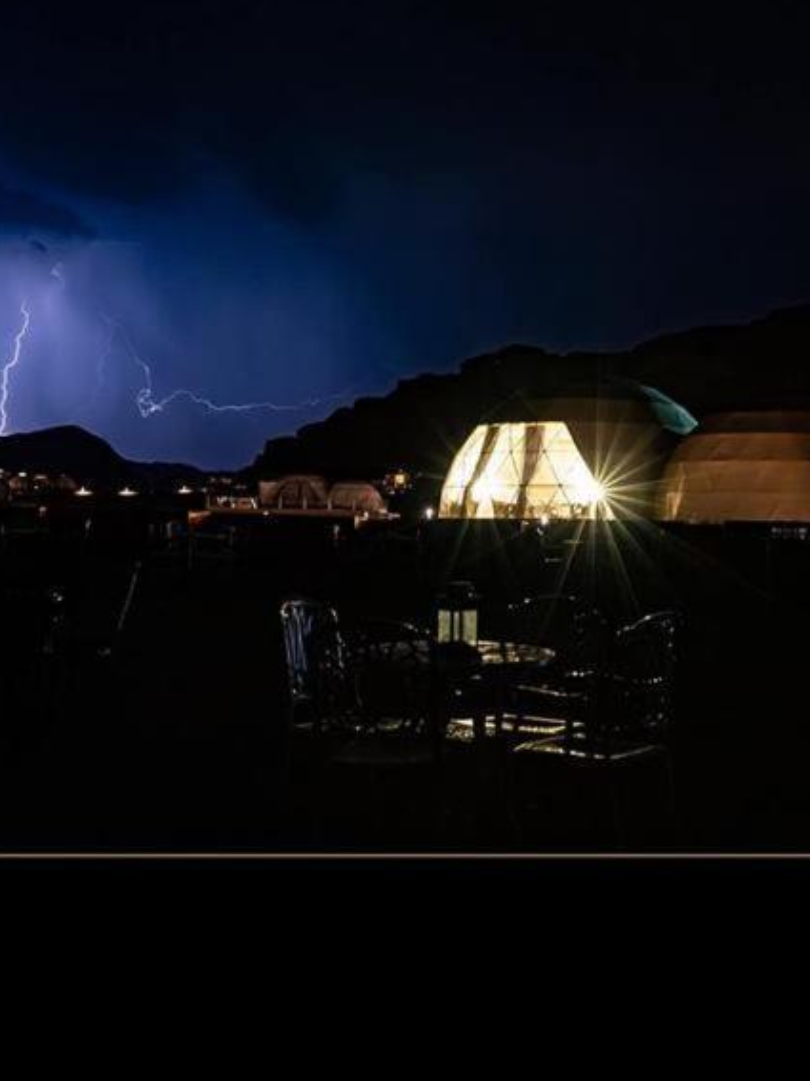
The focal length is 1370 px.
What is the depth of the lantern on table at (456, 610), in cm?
561.9
